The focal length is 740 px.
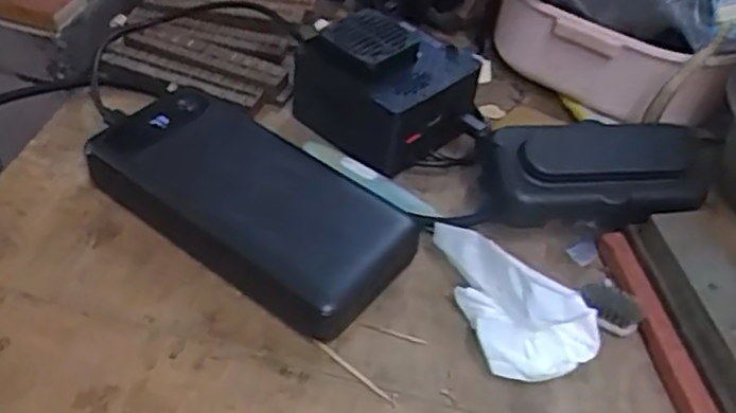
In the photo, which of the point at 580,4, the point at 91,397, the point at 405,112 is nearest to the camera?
the point at 91,397

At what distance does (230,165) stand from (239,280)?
2.28 inches

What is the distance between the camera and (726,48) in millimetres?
387

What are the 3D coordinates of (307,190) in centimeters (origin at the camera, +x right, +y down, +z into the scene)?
(-2.9, -0.8, 35.0)

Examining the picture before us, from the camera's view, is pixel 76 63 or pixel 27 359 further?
pixel 76 63

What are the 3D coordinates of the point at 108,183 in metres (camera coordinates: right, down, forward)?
(-0.127, -0.011, 0.361)

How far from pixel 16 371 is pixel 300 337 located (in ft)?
0.375

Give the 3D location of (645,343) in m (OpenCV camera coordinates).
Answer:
(0.122, 0.061, 0.326)

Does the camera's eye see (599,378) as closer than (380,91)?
Yes

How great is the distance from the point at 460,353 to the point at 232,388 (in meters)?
0.098

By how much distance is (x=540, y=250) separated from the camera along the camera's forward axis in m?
0.372

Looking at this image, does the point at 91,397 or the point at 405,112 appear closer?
the point at 91,397

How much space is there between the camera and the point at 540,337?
1.009 ft

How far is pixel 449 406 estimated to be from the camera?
30.2 cm

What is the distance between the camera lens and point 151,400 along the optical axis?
29.4 cm

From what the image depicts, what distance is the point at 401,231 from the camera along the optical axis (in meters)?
0.336

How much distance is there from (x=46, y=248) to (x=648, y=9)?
0.337 meters

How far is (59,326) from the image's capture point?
0.314 metres

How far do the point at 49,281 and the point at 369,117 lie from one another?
0.556 ft

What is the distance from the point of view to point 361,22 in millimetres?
385

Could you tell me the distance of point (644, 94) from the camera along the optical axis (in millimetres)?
413

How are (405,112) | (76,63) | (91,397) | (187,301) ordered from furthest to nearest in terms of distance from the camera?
(76,63)
(405,112)
(187,301)
(91,397)

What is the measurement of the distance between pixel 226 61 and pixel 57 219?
0.136m
